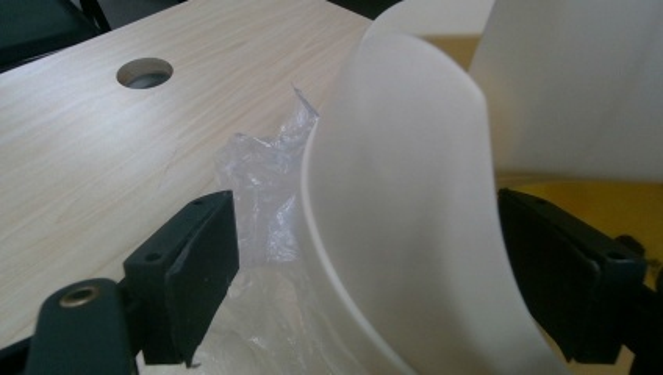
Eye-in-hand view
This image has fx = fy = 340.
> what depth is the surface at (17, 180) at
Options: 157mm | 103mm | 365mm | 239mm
239mm
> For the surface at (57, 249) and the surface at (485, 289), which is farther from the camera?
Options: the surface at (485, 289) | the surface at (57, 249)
the surface at (57, 249)
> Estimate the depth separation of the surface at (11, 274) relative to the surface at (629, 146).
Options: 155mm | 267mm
155mm
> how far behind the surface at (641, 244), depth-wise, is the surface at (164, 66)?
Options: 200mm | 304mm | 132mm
200mm
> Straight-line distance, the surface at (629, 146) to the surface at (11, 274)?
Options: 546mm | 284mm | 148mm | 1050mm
284mm
